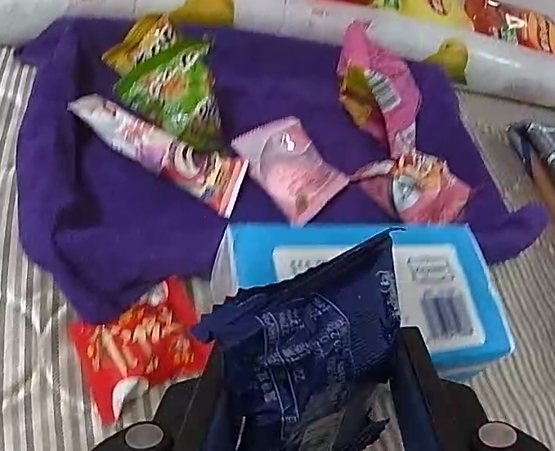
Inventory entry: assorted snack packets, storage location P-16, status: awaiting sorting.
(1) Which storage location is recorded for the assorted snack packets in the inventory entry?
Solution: The recorded storage location is P-16.
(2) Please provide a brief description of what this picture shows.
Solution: A gripper holds a dark, crinkled packet in front of a blue and white box, with several colorful packets lying on a purple cloth and a red packet on a striped surface.
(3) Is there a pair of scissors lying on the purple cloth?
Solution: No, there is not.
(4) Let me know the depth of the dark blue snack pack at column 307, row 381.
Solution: 102 millimeters
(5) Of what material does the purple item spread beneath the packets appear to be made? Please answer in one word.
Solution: Fabric
